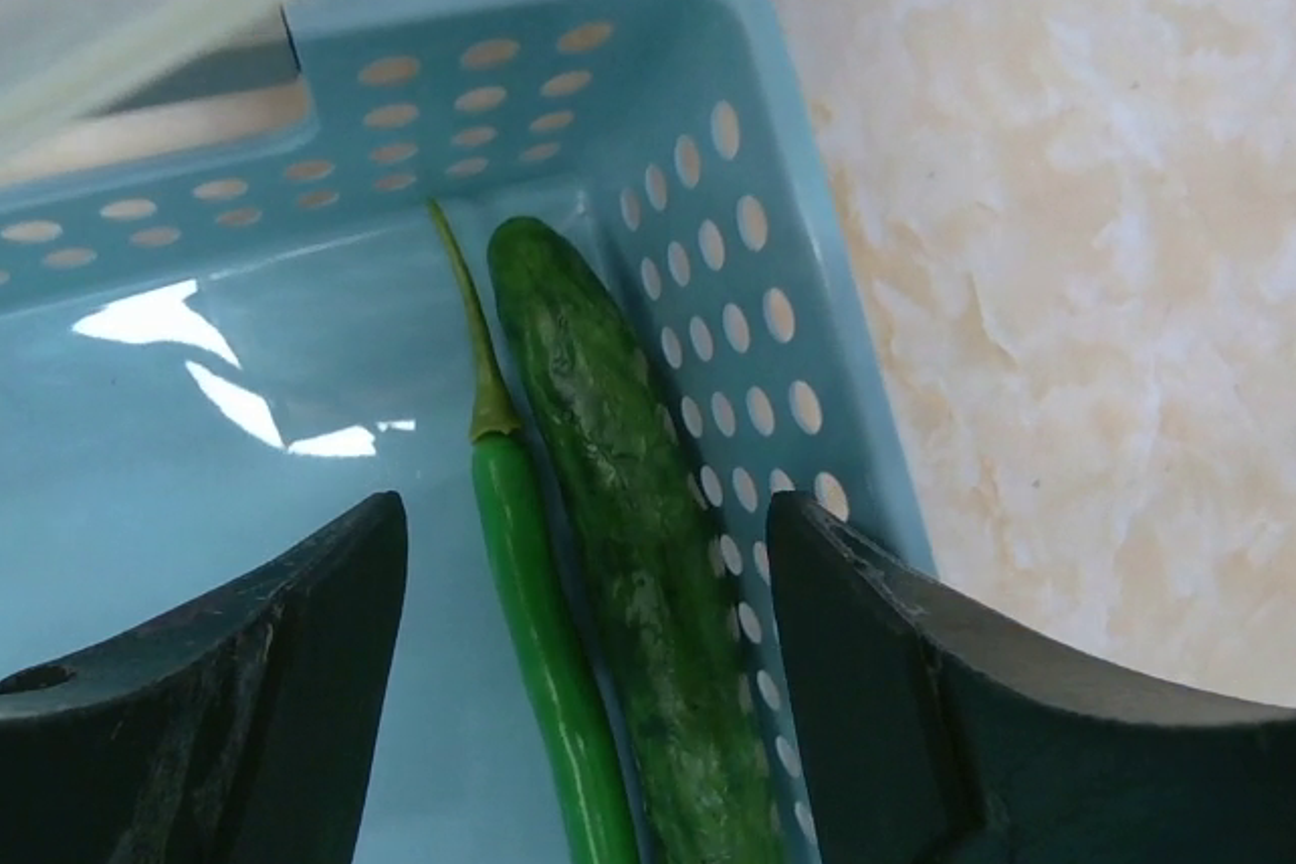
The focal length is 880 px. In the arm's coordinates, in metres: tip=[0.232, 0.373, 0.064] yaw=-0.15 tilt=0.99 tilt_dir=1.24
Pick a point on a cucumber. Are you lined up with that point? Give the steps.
Cucumber: at (636, 511)
Where the gripper would land if it went straight down: (562, 511)
Offset right in the image: about 0.012 m
Offset up in the image: about 0.001 m
Image right, in the arm's axes = (cos(yaw), sin(yaw)) = (cos(-0.15), sin(-0.15)) = (0.989, -0.149)
Image up, in the arm's axes = (-sin(yaw), cos(yaw)) = (0.149, 0.989)
Move = offset right * image right + offset up * image up = 0.012 * (0.989, -0.149) + 0.001 * (0.149, 0.989) = (0.012, -0.001) m
Goal = tip + move = (0.232, 0.373) + (0.012, -0.001) = (0.244, 0.372) m
Distance to move = sqrt(0.012^2 + (-0.001)^2) = 0.012 m
Lined up (within 0.02 m)? 0.012 < 0.02, so yes
